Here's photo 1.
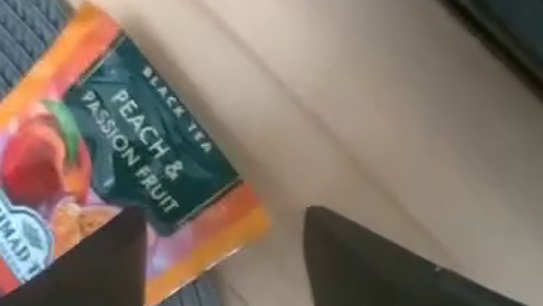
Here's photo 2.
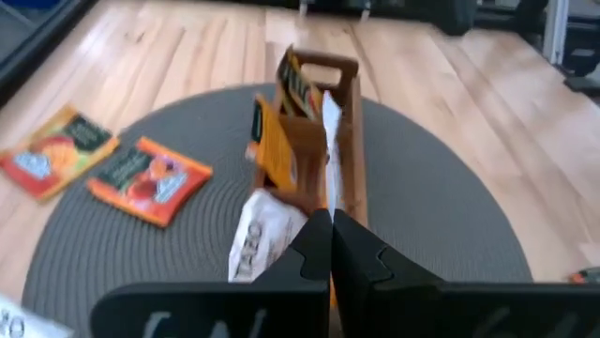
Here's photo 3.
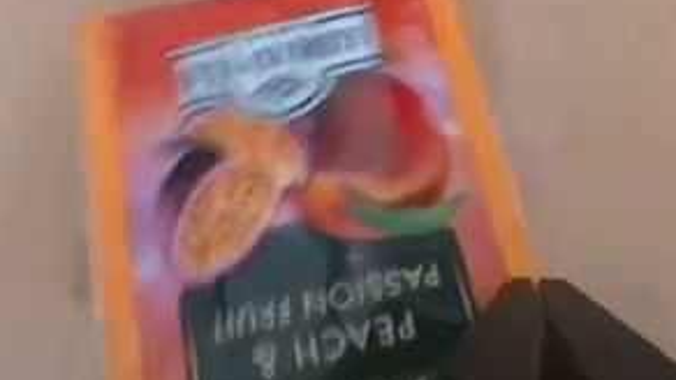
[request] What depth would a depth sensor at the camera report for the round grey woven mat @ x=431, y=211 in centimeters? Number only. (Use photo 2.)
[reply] 26.8
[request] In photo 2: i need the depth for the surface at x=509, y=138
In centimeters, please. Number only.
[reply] 35.5
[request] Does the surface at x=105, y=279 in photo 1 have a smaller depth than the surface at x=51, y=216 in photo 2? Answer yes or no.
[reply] Yes
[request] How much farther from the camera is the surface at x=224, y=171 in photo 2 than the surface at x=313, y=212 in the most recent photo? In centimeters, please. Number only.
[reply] 15.0
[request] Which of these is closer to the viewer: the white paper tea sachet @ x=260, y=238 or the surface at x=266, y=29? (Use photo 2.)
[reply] white paper tea sachet @ x=260, y=238
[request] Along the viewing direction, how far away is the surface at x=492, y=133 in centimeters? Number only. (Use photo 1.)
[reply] 10.8
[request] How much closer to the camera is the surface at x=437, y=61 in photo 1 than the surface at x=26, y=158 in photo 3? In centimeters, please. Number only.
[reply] 2.6
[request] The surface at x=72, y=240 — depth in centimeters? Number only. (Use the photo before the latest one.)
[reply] 20.9
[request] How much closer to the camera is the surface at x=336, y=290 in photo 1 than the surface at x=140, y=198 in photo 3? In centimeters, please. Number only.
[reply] 3.2
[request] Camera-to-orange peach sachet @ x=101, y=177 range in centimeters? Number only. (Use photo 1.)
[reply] 11.5
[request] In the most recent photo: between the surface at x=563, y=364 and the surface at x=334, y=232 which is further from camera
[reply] surface at x=334, y=232
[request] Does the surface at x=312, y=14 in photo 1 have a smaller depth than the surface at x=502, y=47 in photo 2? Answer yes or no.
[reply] Yes
